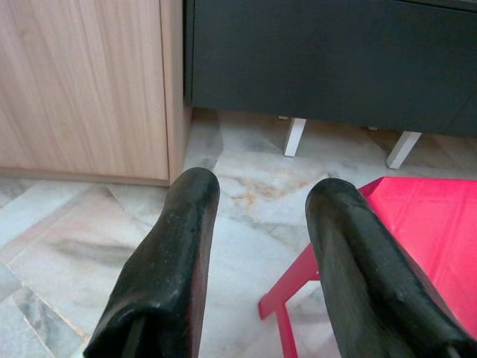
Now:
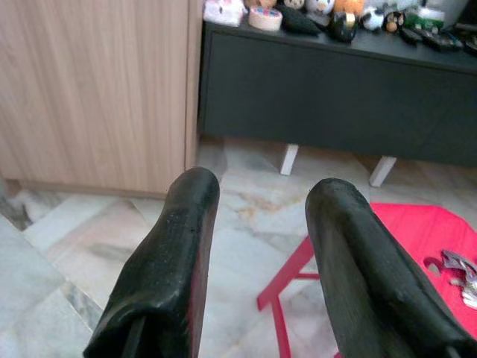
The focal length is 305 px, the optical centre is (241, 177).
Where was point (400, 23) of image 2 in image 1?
out of view
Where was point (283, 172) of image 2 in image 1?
[288, 153]
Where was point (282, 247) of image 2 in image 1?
[288, 240]
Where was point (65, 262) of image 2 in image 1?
[22, 262]
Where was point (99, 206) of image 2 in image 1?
[69, 195]
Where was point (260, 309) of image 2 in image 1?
[262, 318]
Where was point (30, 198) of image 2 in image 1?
out of view
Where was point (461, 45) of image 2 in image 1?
out of view
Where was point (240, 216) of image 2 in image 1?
[237, 204]
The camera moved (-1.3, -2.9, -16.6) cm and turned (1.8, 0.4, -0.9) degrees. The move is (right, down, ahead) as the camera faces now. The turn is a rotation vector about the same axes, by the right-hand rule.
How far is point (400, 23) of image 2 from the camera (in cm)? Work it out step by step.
Same point in image 1: out of view, so can't triangulate
Estimated depth: about 105.5 cm
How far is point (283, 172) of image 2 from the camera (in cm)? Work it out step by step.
Same point in image 1: (288, 153)
Lens distortion: small
With the camera's turn undone = (288, 153) rotated by (-1.8, -0.4, 0.9) degrees = (286, 163)
Shift in y = 163 - 172 = -9 px, too small to triangulate
Estimated depth: about 128.0 cm
